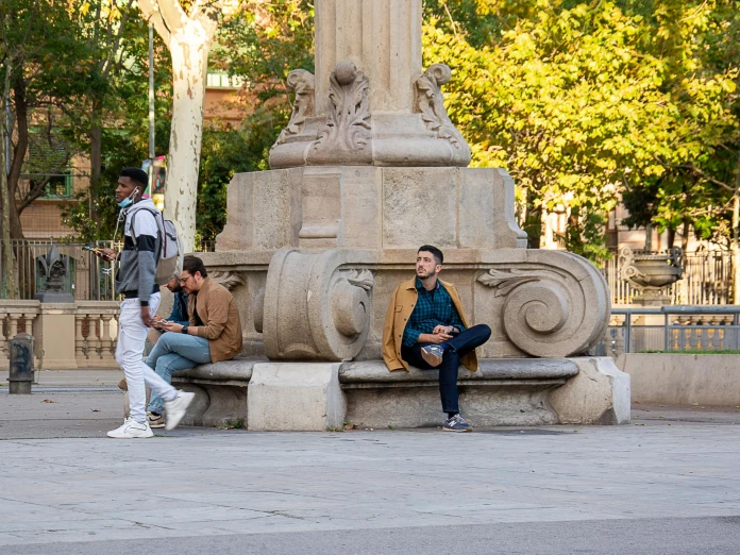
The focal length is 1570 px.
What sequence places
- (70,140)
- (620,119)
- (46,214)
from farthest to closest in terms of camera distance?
(46,214)
(70,140)
(620,119)

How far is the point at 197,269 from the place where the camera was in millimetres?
11413

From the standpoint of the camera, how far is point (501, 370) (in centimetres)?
1139

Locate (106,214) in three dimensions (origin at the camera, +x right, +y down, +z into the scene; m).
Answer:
(-7.91, -1.90, 47.10)

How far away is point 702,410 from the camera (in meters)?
15.1

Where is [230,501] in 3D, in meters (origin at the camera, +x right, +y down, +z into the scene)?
(-0.62, 0.99, 6.97)

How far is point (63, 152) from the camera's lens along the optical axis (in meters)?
54.2

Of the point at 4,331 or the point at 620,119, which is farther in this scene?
the point at 620,119

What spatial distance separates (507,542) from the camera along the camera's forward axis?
5863 mm

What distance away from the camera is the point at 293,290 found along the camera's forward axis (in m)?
10.9

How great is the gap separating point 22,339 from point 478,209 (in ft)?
29.5

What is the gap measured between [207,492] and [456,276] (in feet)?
15.7

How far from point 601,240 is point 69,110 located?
18952 millimetres

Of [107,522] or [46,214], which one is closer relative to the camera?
[107,522]

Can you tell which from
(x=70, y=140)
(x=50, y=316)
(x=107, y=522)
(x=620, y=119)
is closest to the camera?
(x=107, y=522)

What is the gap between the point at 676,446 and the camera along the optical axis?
32.6 feet

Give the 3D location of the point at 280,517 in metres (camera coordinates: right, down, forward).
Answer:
(-0.37, 0.99, 6.48)

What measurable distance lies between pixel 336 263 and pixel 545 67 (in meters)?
26.7

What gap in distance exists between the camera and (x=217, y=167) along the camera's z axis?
4666cm

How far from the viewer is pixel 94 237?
43.6m

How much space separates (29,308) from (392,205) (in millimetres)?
17693

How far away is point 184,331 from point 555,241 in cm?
3910
